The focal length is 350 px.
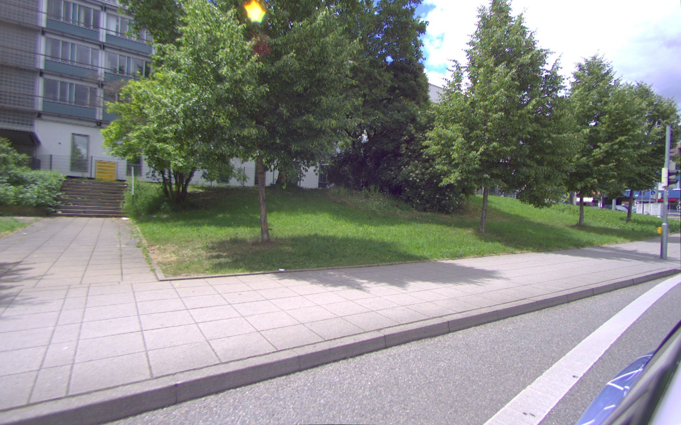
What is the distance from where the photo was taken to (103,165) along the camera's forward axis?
27.9 metres

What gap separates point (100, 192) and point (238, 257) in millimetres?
14025

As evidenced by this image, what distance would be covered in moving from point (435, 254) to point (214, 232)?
6345 mm

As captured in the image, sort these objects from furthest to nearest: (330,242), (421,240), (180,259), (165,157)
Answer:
1. (165,157)
2. (421,240)
3. (330,242)
4. (180,259)

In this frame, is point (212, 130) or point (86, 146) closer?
point (212, 130)

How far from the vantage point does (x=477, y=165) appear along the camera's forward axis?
470 inches

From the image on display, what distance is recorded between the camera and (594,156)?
17.3m

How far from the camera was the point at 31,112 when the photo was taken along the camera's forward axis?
26315 millimetres

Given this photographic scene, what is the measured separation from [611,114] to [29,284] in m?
21.9

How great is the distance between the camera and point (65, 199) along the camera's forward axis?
16.0 meters

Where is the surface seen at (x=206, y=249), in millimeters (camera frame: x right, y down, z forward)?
(-2887, 876, 7886)

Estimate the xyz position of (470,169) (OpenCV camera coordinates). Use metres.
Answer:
(4.69, -1.31, 12.28)

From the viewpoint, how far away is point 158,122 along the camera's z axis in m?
7.35

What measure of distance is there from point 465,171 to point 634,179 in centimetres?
1771

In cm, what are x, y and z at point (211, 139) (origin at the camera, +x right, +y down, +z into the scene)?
(-274, -146, 776)

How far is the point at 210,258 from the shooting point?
706 centimetres

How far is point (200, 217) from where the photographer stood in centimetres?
1339

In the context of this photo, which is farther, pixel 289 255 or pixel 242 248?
pixel 242 248

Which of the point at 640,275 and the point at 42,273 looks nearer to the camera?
the point at 42,273

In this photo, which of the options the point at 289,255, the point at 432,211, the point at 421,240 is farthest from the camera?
the point at 432,211

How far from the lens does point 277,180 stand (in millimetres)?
22774

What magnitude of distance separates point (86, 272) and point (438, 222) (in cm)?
1274

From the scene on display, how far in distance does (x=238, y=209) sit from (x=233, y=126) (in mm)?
8393
